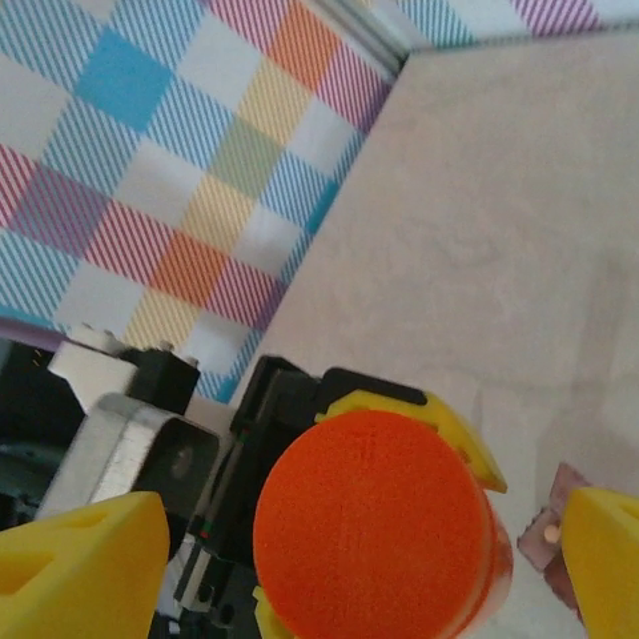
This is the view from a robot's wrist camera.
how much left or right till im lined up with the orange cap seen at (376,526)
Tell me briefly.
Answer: Approximately 0.3 cm to the right.
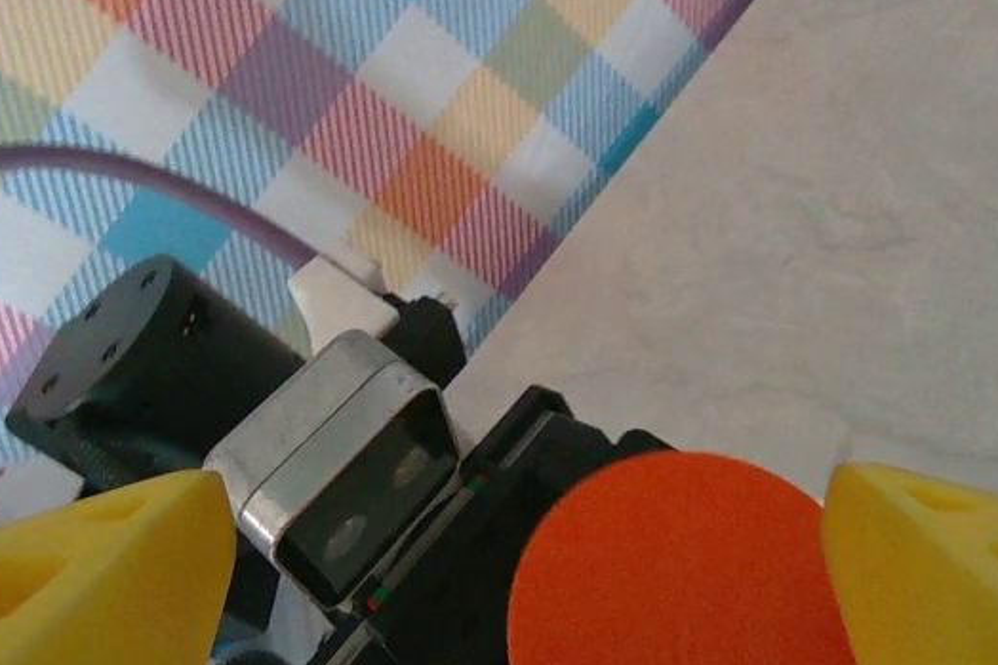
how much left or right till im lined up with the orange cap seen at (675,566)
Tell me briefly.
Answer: Approximately 2.1 cm to the right.
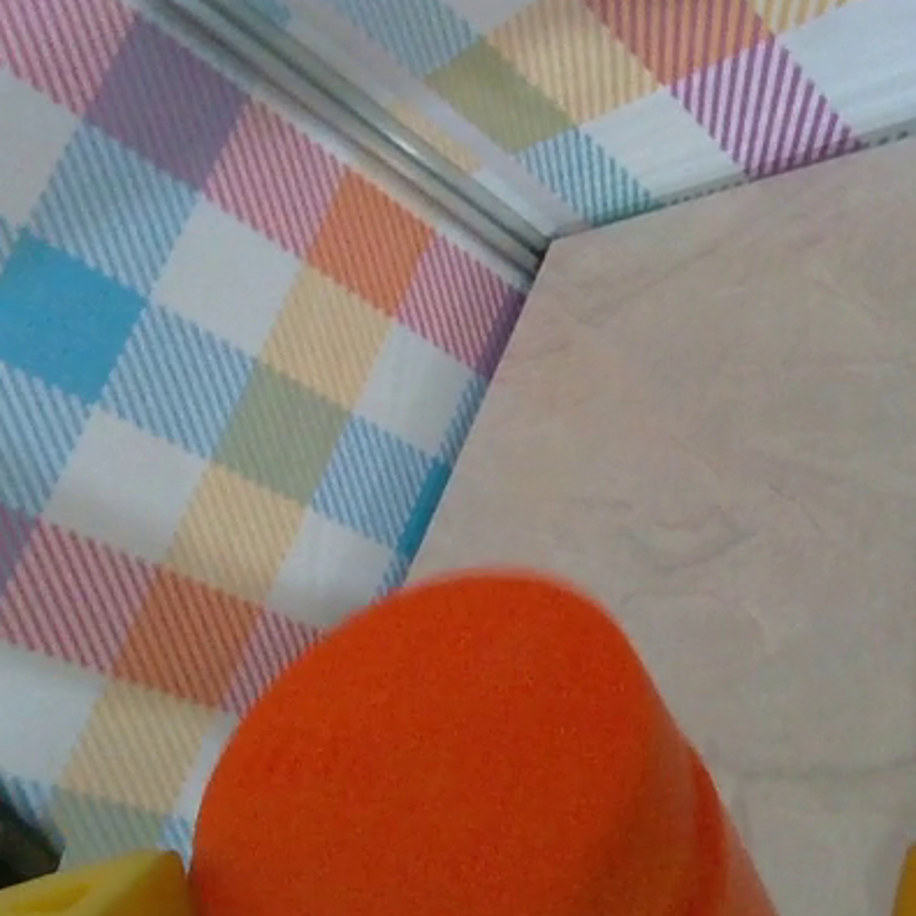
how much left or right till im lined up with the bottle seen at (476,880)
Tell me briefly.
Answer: Approximately 0.6 cm to the left.
